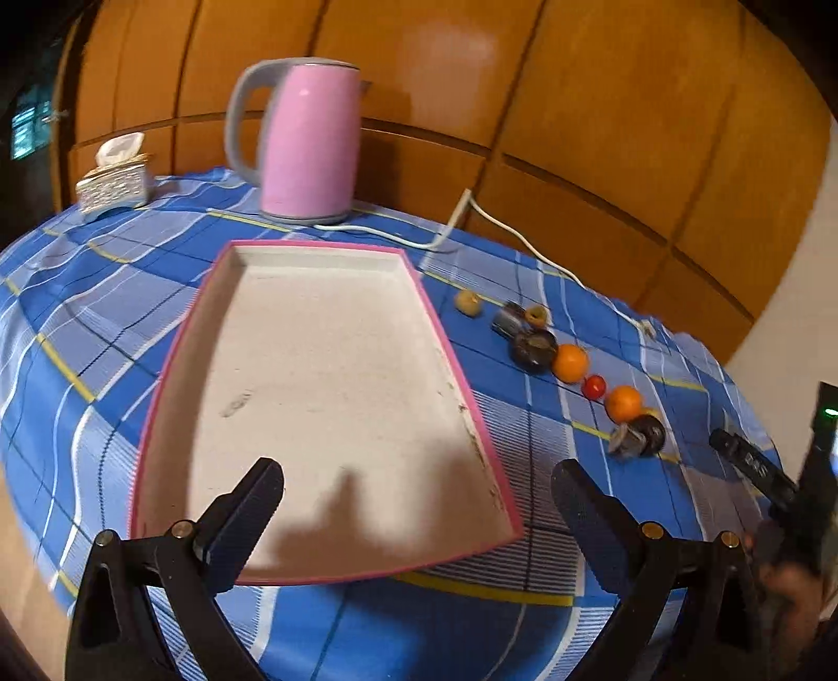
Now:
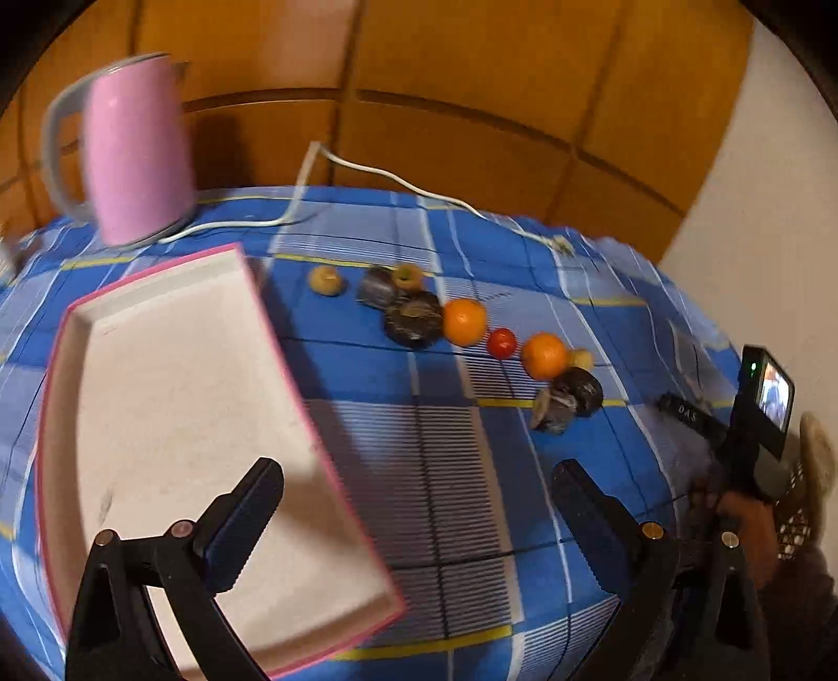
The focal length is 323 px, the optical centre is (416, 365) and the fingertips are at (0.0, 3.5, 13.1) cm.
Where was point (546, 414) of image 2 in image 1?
[622, 441]
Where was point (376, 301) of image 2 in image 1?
[507, 329]
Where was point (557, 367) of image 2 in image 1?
[634, 412]
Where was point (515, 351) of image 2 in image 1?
[601, 396]
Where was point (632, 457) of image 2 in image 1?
[677, 502]
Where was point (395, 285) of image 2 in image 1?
[525, 320]
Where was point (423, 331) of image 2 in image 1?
[541, 360]
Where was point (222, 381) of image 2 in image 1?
[377, 348]
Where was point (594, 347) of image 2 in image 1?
[661, 413]
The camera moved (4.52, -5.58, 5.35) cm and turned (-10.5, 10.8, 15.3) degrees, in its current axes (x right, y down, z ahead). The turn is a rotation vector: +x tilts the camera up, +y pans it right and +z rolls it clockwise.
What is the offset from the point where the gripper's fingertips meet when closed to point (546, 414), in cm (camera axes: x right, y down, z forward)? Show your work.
Same point in image 1: (622, 441)
Lens distortion: noticeable, but triangulation still works here
With the camera's turn undone = (622, 441) rotated by (10.5, -10.8, -15.3) degrees = (547, 334)
Parallax in y = 334 - 414 = -80 px
Pixels from centre = 334 - 365 = -31 px
Depth = (focal length * move down - pixels from centre * move ahead) / parallax = (323 * (-5.58) - (-31) * 5.35) / (-80) = (-1802.34 - (-165.85)) / (-80) = -1636.49 / (-80) = 20.5 cm
Right of the camera ~ 8.8 cm
Down from the camera ~ 3.3 cm
From the fingertips = (right, down, depth) - fingertips = (8.8, 3.3, 20.5) - (0.0, 3.5, 13.1) = (8.8, -0.2, 7.4) cm
Between the fingers? no
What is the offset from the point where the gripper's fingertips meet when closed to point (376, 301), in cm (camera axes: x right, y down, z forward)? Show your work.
Same point in image 1: (507, 329)
Lens distortion: too large to triangulate
Estimated depth ~ 25.4 cm
Right of the camera = (x - centre x) * depth / focal length = (376 - 416) * 25.4 / 323 = -3.1 cm
Down from the camera = (y - centre y) * depth / focal length = (301 - 365) * 25.4 / 323 = -5.0 cm
From the fingertips = (right, down, depth) - fingertips = (-3.1, -5.0, 25.4) - (0.0, 3.5, 13.1) = (-3.1, -8.5, 12.3) cm
Between the fingers? no
